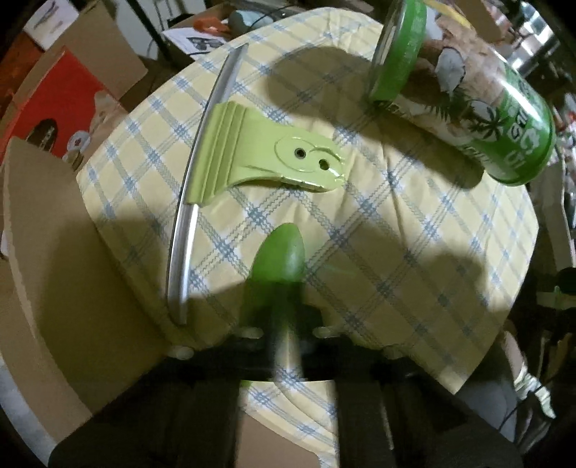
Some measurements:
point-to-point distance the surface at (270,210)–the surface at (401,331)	13.7 cm.
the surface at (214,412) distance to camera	4.3 cm.
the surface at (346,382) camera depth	5.4 cm.
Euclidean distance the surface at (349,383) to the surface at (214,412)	3.9 cm.
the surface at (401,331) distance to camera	14.7 cm.
